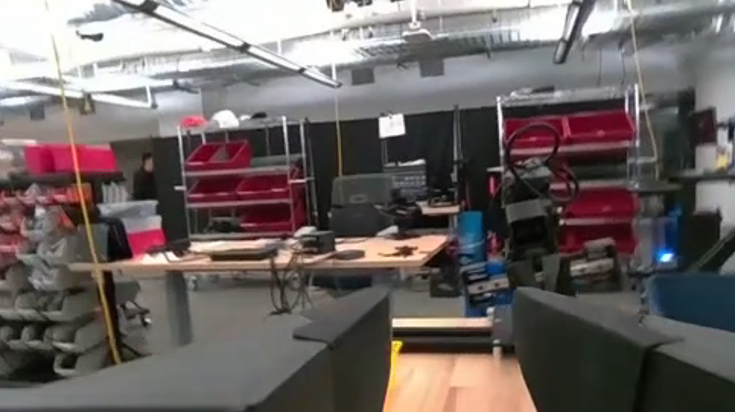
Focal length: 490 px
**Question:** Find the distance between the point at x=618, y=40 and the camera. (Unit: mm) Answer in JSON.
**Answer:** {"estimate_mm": 4376}

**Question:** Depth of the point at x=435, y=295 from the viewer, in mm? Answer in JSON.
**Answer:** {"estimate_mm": 2010}

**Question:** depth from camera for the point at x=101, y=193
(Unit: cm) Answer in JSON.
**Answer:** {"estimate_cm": 264.3}

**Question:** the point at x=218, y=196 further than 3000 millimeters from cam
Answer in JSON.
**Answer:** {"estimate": true}

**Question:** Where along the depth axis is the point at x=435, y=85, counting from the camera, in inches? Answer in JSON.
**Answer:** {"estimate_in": 184.4}

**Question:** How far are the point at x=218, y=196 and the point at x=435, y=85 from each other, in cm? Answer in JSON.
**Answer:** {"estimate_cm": 228.6}

